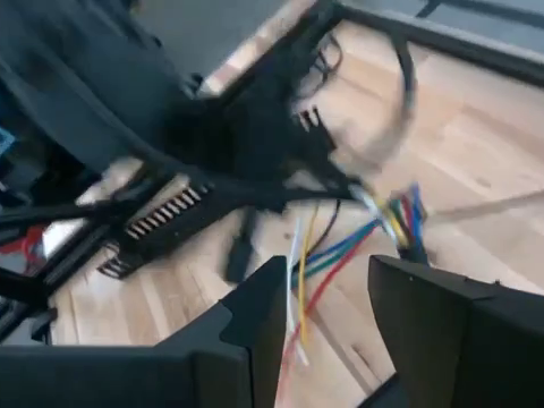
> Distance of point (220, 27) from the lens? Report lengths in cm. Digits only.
288.1
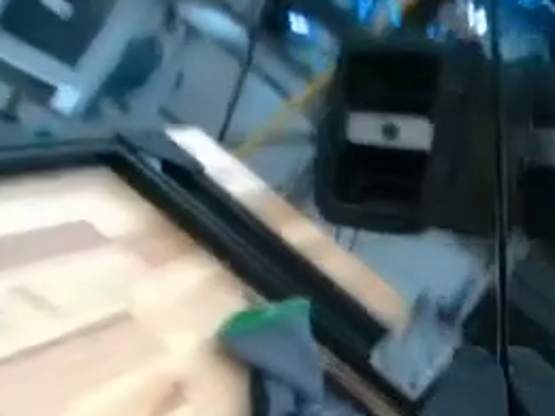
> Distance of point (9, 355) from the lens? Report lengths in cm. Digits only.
41.7
